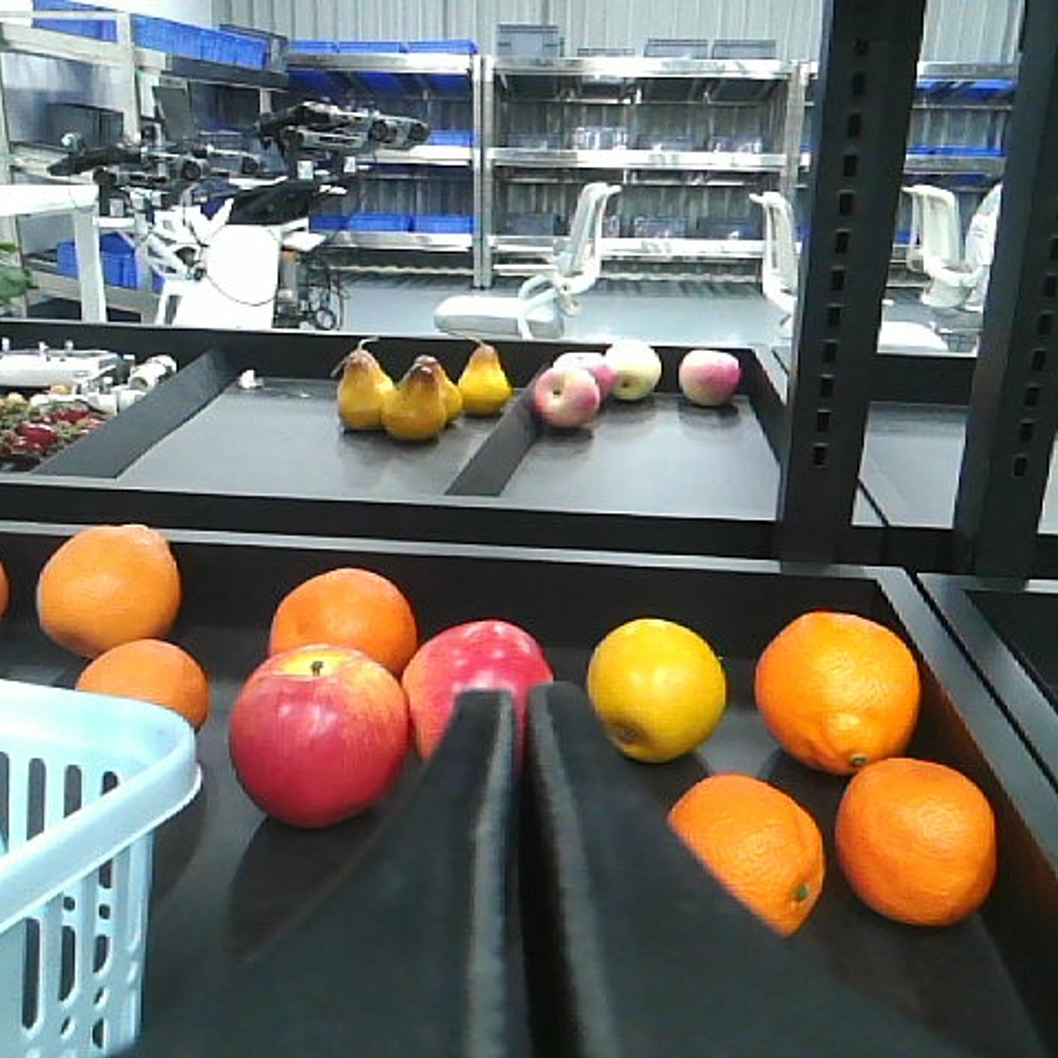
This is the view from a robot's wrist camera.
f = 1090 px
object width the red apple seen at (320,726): 93 mm
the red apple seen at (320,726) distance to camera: 558 mm
